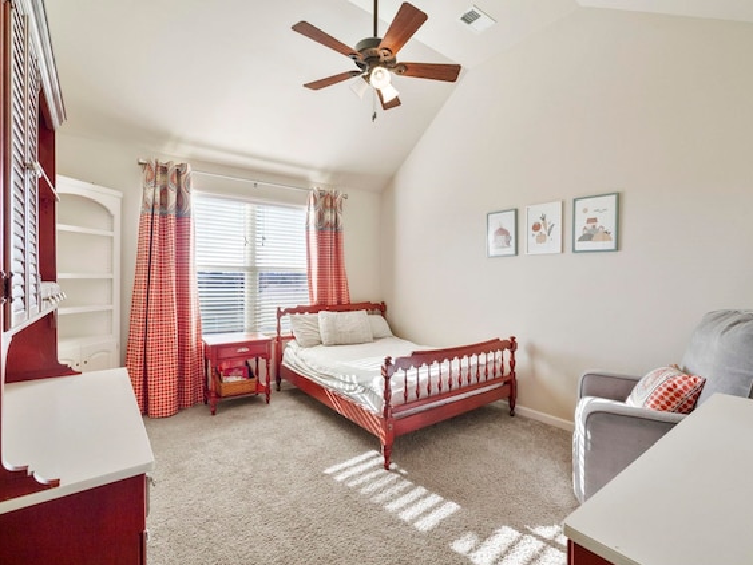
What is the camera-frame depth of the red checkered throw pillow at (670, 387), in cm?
179.1
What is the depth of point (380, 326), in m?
4.336
